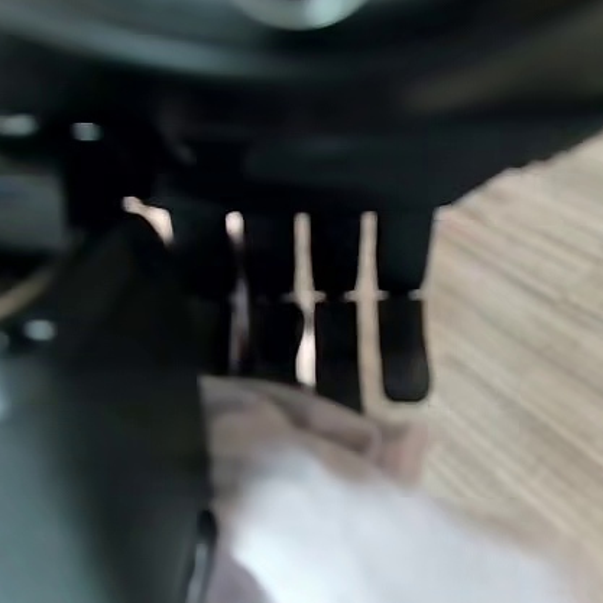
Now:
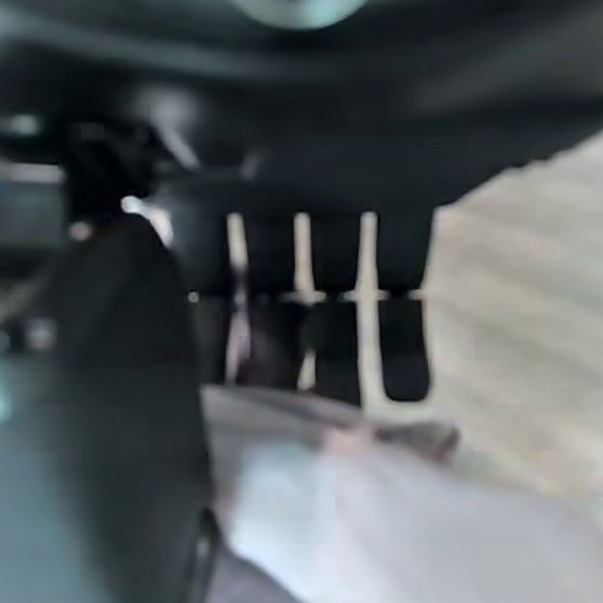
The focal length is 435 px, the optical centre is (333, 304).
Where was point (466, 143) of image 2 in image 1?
on the gripper
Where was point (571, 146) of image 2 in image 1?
on the gripper
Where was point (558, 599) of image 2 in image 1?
out of view
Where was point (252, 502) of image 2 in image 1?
moved
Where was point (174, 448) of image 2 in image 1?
on the gripper
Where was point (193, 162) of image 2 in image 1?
on the gripper
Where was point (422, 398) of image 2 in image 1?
on the gripper
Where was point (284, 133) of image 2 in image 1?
on the gripper
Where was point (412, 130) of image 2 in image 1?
on the gripper
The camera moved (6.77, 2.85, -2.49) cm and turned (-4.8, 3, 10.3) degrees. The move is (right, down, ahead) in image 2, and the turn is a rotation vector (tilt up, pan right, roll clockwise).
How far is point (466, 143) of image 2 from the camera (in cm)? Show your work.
Match in image 1: it moves with the camera, so can't triangulate
Estimated depth ≈ 6.3 cm
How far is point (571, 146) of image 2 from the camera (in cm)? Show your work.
Match in image 1: it moves with the camera, so can't triangulate
Estimated depth ≈ 6.6 cm
